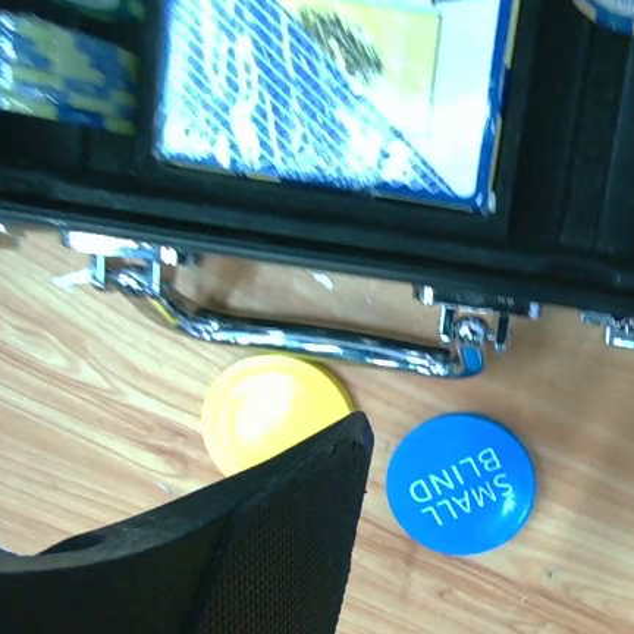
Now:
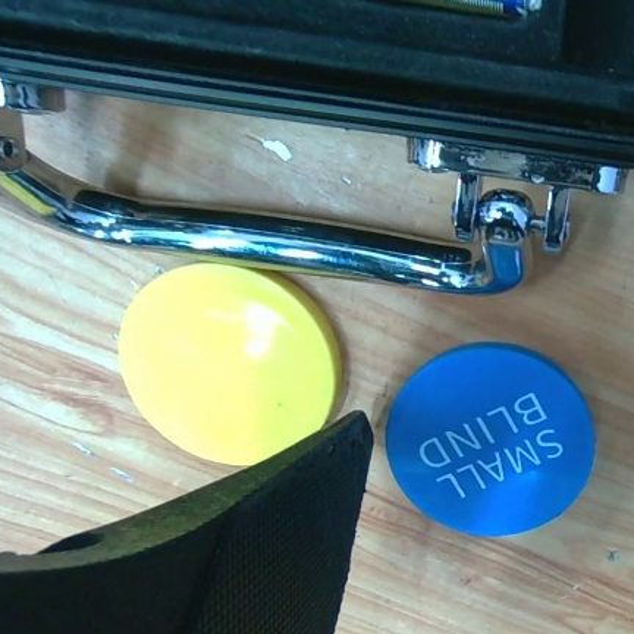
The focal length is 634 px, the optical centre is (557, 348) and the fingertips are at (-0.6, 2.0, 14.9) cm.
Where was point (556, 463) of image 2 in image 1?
[508, 499]
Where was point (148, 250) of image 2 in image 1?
[232, 346]
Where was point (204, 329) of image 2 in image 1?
[264, 400]
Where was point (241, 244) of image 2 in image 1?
[295, 342]
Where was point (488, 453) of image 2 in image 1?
[459, 492]
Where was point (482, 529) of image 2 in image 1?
[453, 550]
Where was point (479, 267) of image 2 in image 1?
[455, 361]
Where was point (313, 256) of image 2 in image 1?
[344, 351]
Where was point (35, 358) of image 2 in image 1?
[139, 420]
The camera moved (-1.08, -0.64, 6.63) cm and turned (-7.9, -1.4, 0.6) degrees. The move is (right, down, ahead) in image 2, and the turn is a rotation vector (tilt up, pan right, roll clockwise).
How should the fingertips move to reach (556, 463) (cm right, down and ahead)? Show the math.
In image 1: (508, 499)
Lens distortion: small
Without the rotation = (508, 499) rotated by (7.9, 1.4, -0.6) degrees = (526, 409)
Shift in y = 409 - 463 = -54 px
Pixels from centre = 409 - 348 = 61 px
Depth = (focal length * move down - pixels from centre * move ahead) / shift = (634 * (-0.64) - 61 * 6.63) / (-54) = (-405.76 - 404.43) / (-54) = -810.19 / (-54) = 15.0 cm
Right of the camera = (x - centre x) * depth / focal length = (556 - 557) * 15.0 / 634 = 0.0 cm
Down from the camera = (y - centre y) * depth / focal length = (463 - 348) * 15.0 / 634 = 2.7 cm
From the fingertips = (right, down, depth) - fingertips = (0.0, 2.7, 15.0) - (-0.6, 2.0, 14.9) = (0.6, 0.7, 0.1) cm
Between the fingers? yes
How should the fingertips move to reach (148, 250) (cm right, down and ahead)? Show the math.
In image 1: (232, 346)
Lens distortion: small
Without the rotation = (232, 346) rotated by (7.9, 1.4, -0.6) degrees = (248, 262)
Shift in x = 248 - 148 = 100 px
Pixels from centre = 248 - 557 = -309 px
Depth = (focal length * move right - pixels from centre * move ahead) / shift = (634 * (-1.08) - (-309) * 6.63) / 100 = (-684.72 - (-2048.67)) / 100 = 1363.95 / 100 = 13.6 cm
Right of the camera = (x - centre x) * depth / focal length = (148 - 557) * 13.6 / 634 = -8.8 cm
Down from the camera = (y - centre y) * depth / focal length = (250 - 348) * 13.6 / 634 = -2.1 cm
From the fingertips = (right, down, depth) - fingertips = (-8.8, -2.1, 13.6) - (-0.6, 2.0, 14.9) = (-8.2, -4.1, -1.3) cm
Between the fingers? no
